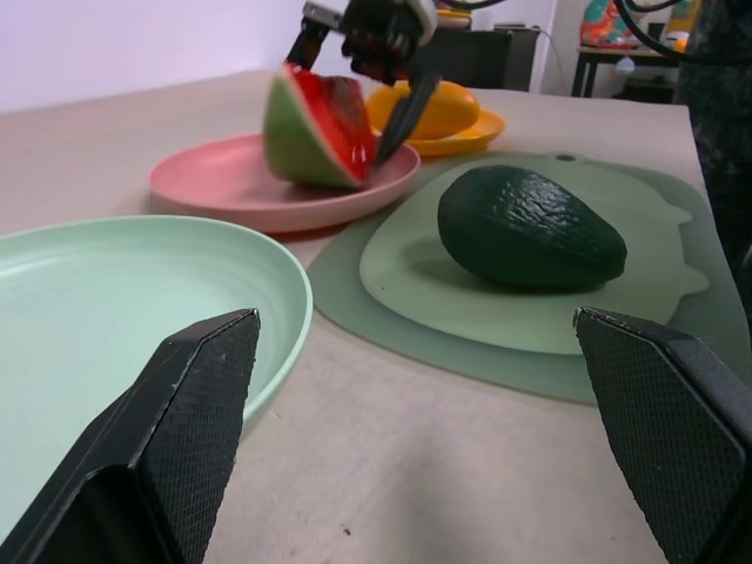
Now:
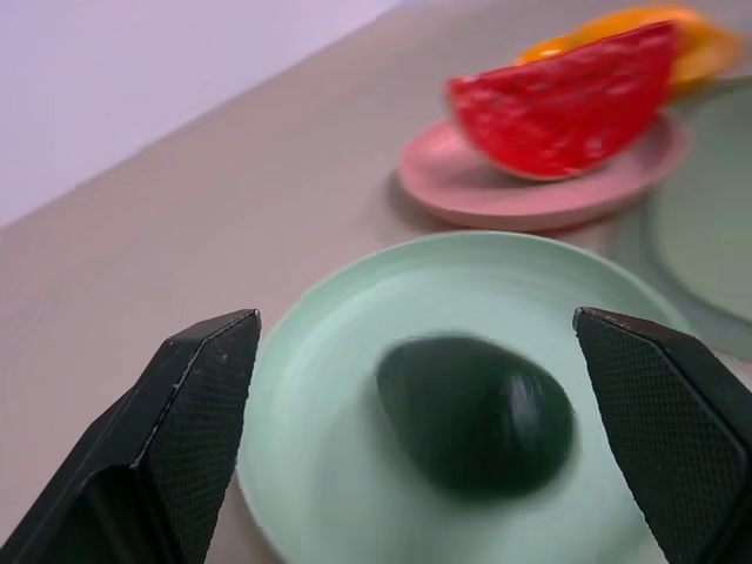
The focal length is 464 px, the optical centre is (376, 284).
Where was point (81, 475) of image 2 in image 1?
on the gripper
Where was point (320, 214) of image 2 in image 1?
[71, 206]
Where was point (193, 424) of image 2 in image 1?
on the gripper
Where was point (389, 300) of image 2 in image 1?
[77, 278]
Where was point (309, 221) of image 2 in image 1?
[55, 211]
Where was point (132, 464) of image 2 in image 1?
on the gripper
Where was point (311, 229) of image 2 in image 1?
[52, 217]
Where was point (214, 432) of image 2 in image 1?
on the gripper
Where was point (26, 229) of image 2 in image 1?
out of view
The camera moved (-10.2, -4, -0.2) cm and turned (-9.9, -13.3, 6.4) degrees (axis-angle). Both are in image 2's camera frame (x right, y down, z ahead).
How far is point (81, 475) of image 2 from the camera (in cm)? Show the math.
In image 1: it moves with the camera, so can't triangulate
Estimated depth ≈ 5.5 cm
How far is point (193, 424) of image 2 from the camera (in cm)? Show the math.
In image 1: it moves with the camera, so can't triangulate
Estimated depth ≈ 6.8 cm
